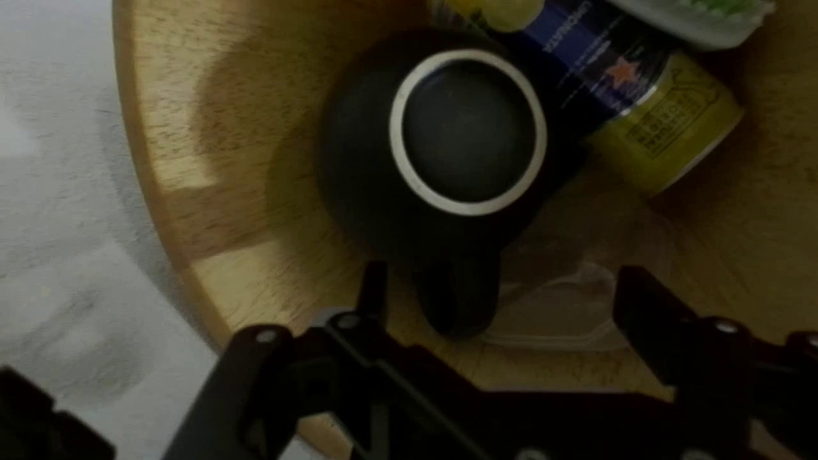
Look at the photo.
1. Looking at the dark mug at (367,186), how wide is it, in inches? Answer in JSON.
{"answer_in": 3.5}
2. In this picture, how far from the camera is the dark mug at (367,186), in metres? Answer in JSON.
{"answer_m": 0.173}
